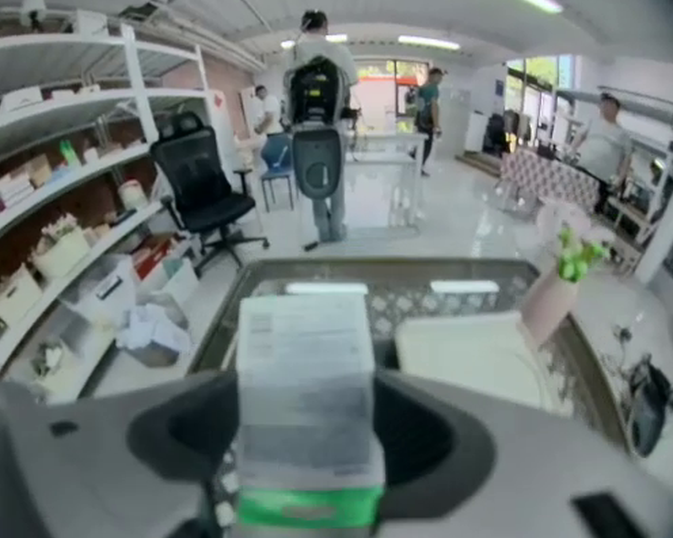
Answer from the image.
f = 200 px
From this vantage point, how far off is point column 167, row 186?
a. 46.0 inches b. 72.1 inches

a. 46.0 inches

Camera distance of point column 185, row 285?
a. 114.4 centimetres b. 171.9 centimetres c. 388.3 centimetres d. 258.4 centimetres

a. 114.4 centimetres

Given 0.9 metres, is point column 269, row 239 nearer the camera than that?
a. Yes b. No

b. No

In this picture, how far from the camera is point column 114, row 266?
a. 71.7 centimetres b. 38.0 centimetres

a. 71.7 centimetres

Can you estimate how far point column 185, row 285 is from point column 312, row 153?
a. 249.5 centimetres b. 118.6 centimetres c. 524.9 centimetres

b. 118.6 centimetres

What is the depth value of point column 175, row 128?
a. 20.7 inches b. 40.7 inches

b. 40.7 inches

